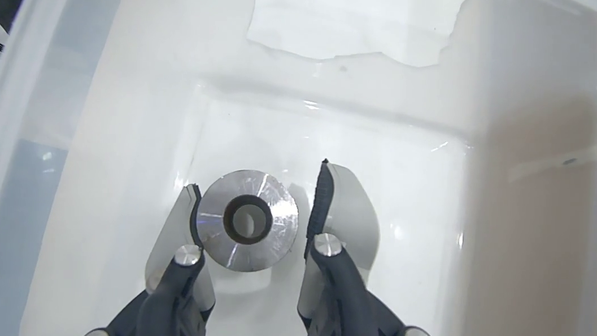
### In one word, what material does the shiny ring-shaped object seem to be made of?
Metal

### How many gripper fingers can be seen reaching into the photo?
Two gripper fingers can be seen.

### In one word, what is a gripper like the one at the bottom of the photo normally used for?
Grasping

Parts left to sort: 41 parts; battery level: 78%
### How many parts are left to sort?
41 parts

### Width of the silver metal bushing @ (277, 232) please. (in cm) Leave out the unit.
3.7

